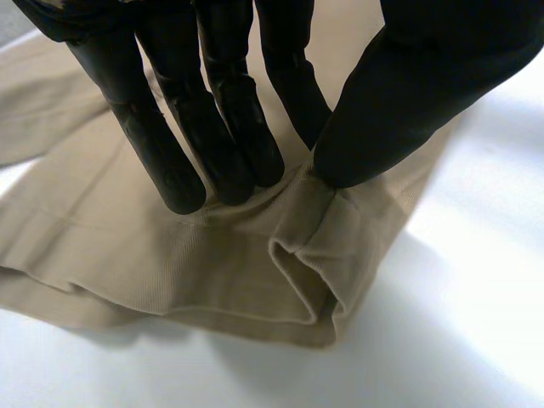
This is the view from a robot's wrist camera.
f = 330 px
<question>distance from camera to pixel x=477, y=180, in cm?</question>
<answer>22.4 centimetres</answer>
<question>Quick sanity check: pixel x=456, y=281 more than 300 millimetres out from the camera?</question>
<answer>no</answer>
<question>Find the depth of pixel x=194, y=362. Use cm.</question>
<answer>21.1 centimetres</answer>
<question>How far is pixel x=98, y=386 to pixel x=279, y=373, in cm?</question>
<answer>11.9 centimetres</answer>
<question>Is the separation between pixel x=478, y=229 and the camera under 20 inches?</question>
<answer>yes</answer>
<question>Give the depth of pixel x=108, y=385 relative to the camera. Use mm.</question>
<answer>213 millimetres</answer>
